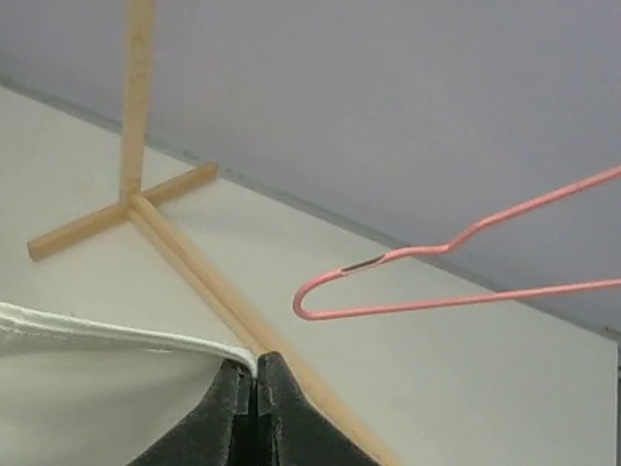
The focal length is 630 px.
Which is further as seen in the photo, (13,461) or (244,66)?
(244,66)

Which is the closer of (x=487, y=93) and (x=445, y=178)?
(x=487, y=93)

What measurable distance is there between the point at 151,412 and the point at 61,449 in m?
0.030

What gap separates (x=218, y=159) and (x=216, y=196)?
0.076 metres

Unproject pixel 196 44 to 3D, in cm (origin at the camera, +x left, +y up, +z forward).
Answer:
(14.4, 23.4, 80.1)

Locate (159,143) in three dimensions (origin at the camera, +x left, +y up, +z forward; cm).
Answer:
(21.8, 12.8, 90.6)

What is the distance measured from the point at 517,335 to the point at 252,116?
17.67 inches

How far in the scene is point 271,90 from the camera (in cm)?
81.2

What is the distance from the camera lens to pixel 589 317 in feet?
2.928

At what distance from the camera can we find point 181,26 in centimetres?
79.0

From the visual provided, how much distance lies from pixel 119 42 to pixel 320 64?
0.275 m

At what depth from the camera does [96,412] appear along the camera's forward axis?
0.164m

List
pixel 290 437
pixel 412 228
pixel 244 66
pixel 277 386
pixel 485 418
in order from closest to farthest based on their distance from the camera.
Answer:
1. pixel 290 437
2. pixel 277 386
3. pixel 485 418
4. pixel 244 66
5. pixel 412 228

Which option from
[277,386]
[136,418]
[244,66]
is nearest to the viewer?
[277,386]

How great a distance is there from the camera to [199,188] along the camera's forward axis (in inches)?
33.70

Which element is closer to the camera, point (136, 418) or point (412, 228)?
point (136, 418)

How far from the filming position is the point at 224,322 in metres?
0.718

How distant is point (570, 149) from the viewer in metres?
0.746

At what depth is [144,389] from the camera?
0.530ft

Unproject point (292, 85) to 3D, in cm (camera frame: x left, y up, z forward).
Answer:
(2.4, 18.0, 79.8)

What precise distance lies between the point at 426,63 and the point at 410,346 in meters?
0.328

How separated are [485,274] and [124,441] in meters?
0.790

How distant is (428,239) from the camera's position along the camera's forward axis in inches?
34.94
